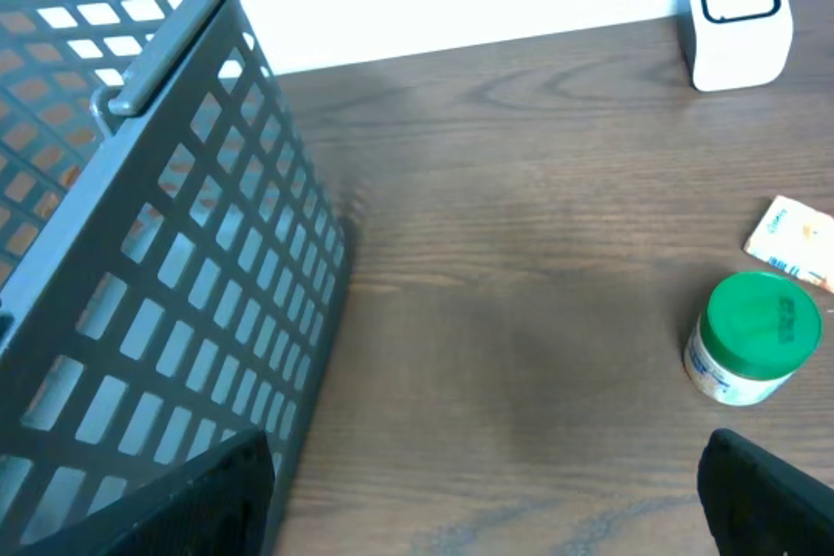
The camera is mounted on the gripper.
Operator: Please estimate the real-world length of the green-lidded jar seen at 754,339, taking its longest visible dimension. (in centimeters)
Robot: 9.5 cm
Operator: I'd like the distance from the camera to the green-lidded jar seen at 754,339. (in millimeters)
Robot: 303 mm
